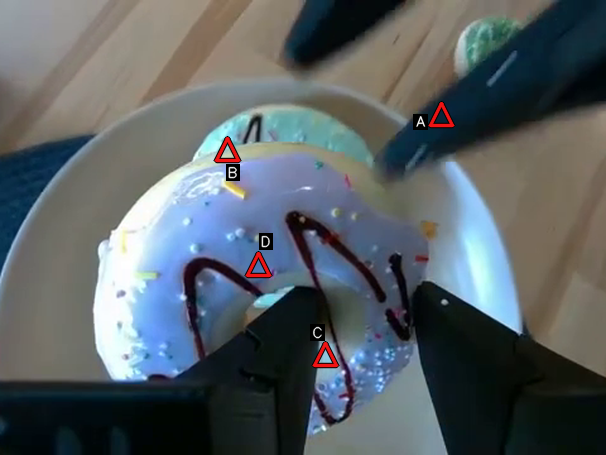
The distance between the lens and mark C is 10 cm.
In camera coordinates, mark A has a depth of 9 cm.
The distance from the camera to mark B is 9 cm.
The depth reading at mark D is 9 cm.
